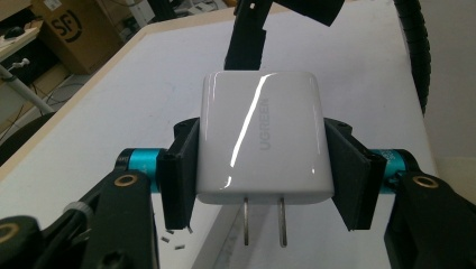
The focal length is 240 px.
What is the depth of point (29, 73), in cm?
199.7
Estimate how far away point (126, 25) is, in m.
2.539
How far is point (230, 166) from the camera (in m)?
0.085
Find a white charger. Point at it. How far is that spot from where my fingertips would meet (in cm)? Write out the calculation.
Where the fingertips would meet: pixel (258, 150), depth: about 11.4 cm
White charger: pixel (265, 163), depth: about 8.5 cm
Ahead = object depth - fingertip depth = 8.5 - 11.4 = -2.9 cm
Right of the fingertips: about 0.0 cm
Down from the fingertips: about 0.2 cm
Straight-line distance = sqrt(ahead^2 + right^2 + down^2) = sqrt((-2.9)^2 + 0.0^2 + 0.2^2) = 2.9 cm
